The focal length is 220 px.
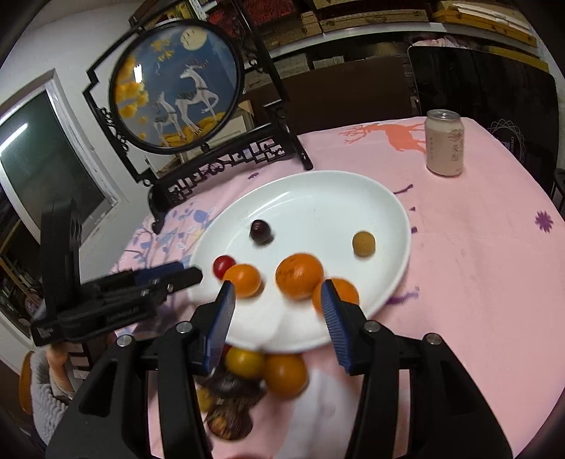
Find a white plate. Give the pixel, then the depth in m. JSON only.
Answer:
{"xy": [318, 198], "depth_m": 0.301}

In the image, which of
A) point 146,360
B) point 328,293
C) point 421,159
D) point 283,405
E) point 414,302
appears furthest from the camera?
point 421,159

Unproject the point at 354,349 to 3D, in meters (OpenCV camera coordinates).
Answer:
(0.027, 0.044, 0.068)

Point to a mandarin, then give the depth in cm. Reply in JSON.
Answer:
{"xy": [299, 275], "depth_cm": 18.3}

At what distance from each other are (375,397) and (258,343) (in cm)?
12.9

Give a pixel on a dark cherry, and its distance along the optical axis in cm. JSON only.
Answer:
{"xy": [260, 231], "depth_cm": 26.6}

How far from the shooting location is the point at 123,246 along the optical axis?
1078mm

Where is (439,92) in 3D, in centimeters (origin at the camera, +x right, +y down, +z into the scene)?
(68.0, -59.1, 59.1)

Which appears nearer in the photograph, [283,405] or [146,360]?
[146,360]

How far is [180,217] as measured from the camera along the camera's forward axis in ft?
1.47

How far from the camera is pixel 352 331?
0.252 feet

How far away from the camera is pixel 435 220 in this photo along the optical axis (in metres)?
0.20

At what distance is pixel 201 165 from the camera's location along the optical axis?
0.45 metres

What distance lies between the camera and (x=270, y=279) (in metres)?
0.23

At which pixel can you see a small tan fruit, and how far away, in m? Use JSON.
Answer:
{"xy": [364, 244], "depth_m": 0.201}

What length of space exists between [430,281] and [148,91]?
55.5 cm

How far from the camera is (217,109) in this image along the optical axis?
0.38 m

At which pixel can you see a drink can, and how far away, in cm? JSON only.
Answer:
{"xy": [444, 147], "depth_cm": 21.6}

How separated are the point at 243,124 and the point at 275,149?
30.97 inches

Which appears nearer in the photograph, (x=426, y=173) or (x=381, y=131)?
(x=426, y=173)

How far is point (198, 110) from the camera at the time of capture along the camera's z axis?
0.37m

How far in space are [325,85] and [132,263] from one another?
105.2 cm

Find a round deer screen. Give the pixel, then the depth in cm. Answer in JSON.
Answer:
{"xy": [177, 88], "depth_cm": 33.3}
